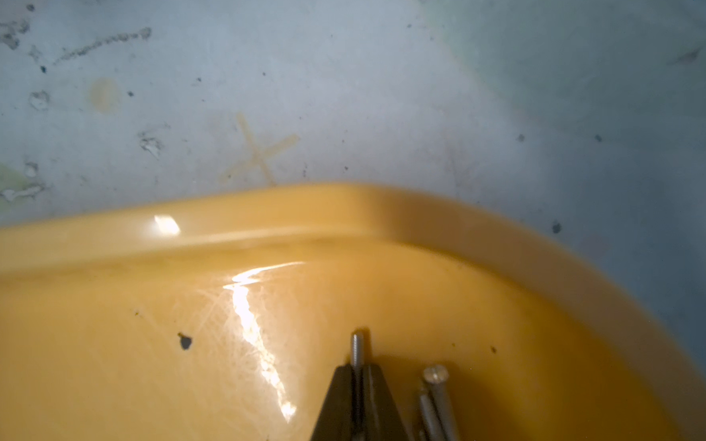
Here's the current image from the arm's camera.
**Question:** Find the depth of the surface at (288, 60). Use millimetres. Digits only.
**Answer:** 96

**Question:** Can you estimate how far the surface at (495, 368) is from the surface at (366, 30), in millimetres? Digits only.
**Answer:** 118

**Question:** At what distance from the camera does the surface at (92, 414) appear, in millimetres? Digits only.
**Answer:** 104

